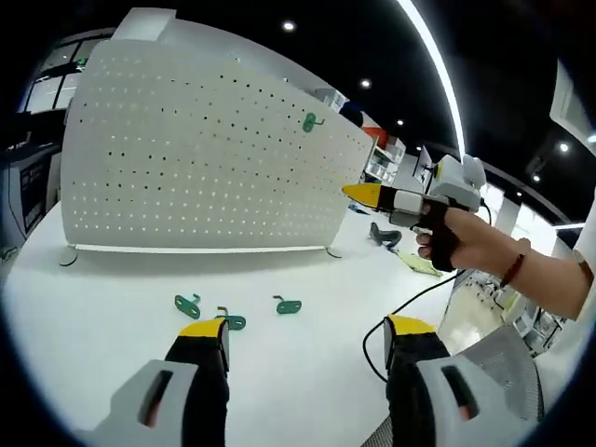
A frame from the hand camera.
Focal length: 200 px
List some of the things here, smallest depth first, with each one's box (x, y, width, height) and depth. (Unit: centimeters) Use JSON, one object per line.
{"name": "green metal hook", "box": [174, 293, 26, 26], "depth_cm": 21.7}
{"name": "green metal hook", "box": [215, 306, 31, 25], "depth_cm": 23.0}
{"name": "green metal hook", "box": [273, 295, 29, 20], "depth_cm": 29.5}
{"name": "green metal hook", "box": [303, 113, 22, 20], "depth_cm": 37.3}
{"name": "yellow-green cloth", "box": [397, 251, 45, 26], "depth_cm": 78.0}

